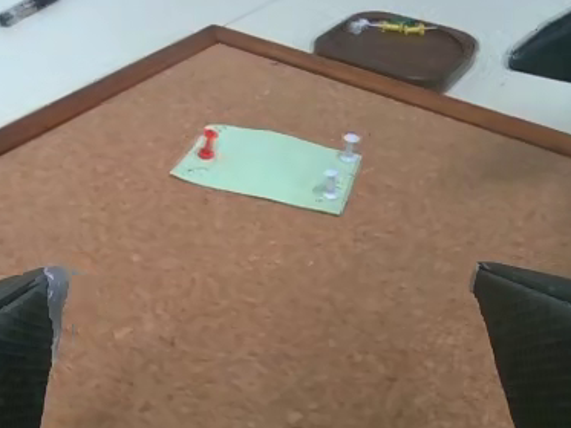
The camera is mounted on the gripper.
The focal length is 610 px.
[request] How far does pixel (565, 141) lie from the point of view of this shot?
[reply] The depth is 30.2 cm.
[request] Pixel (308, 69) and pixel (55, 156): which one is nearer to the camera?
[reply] Pixel (55, 156) is nearer the lens.
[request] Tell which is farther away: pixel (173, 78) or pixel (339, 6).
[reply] Farther: pixel (339, 6)
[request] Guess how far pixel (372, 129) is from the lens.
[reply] 30.2 cm.
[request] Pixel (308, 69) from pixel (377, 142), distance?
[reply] They're about 8.3 cm apart.
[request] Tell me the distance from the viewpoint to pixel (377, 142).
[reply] Depth: 29.3 cm.
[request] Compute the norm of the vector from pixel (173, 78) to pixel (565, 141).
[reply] approx 20.1 cm
